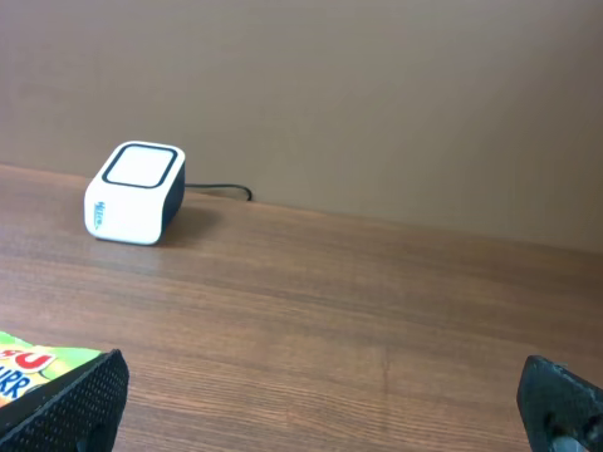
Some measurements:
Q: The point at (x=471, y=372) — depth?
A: 14.2 in.
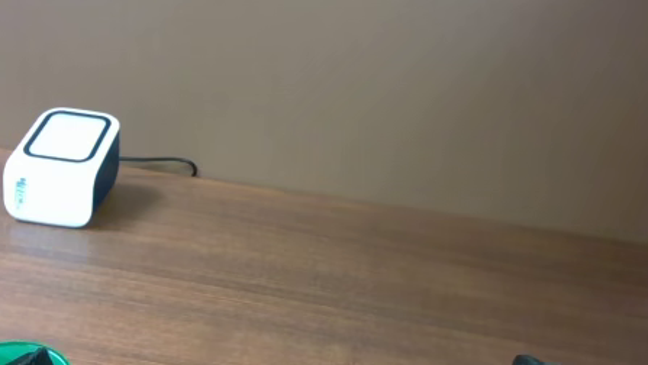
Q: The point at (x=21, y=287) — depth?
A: 14.1 in.
